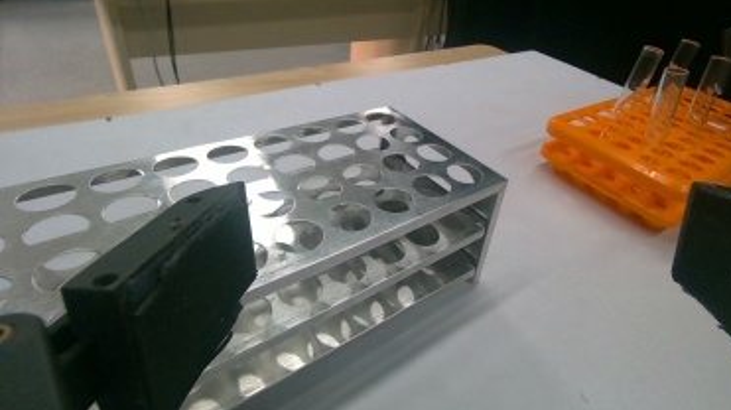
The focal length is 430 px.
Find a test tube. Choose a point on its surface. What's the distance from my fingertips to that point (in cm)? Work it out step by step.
Where the fingertips would meet: at (455, 197), depth ≈ 11.2 cm
Test tube: at (674, 75), depth ≈ 28.2 cm
Forward = object depth − fingertip depth = 28.2 − 11.2 = 17.0 cm
Right of the fingertips ≈ 16.1 cm
Down from the fingertips ≈ -7.8 cm
Distance = √(forward² + right² + down²) = √(17.0² + 16.1² + (-7.8)²) = 24.7 cm
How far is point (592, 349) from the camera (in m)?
0.230
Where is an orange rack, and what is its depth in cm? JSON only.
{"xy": [637, 174], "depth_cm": 31.0}
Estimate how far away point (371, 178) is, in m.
0.206
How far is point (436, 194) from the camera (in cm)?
20.3
